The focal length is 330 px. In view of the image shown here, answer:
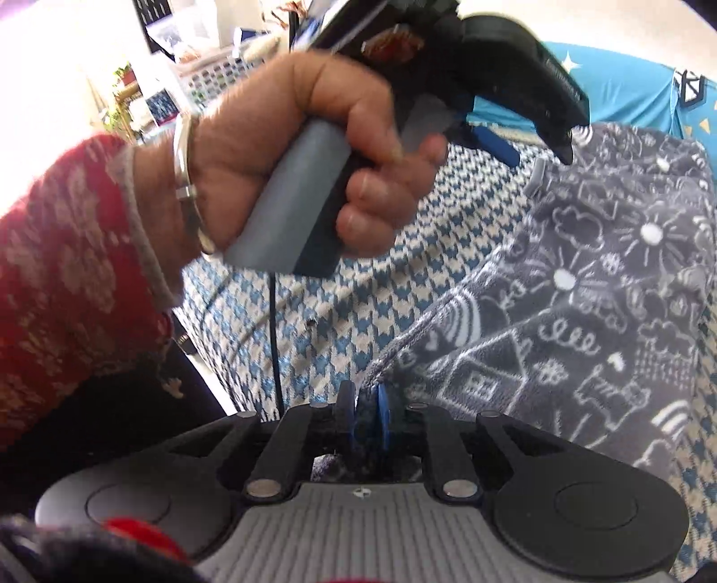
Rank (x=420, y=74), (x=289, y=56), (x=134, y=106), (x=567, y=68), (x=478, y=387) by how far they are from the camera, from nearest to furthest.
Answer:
(x=289, y=56)
(x=420, y=74)
(x=478, y=387)
(x=567, y=68)
(x=134, y=106)

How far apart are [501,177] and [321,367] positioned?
0.319m

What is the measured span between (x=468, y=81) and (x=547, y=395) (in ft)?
0.549

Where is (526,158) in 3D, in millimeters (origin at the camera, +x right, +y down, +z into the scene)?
(232, -215, 393)

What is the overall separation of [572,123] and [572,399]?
153mm

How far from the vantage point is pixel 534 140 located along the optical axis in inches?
16.68

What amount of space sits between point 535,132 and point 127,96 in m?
1.855

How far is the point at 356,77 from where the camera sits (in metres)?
0.103

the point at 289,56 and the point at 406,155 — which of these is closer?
the point at 289,56

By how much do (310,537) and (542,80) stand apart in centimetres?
18.2

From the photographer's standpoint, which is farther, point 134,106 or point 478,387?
point 134,106

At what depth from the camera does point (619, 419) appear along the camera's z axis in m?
0.133

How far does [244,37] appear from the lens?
0.512 meters

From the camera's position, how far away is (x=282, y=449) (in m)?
0.071

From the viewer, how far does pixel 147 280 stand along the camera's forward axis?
12.0cm

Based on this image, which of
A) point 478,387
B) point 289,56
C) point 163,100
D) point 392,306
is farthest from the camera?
point 163,100

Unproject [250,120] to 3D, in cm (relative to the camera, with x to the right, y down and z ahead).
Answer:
(-4.2, -7.2, 10.6)

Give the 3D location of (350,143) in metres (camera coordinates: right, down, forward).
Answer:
(-0.004, -0.065, 0.118)

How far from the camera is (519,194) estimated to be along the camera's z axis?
1.108ft

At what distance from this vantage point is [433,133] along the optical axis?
142 millimetres

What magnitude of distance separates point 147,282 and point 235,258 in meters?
0.043

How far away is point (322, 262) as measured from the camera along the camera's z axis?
0.436 ft

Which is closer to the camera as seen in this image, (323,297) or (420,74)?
(420,74)
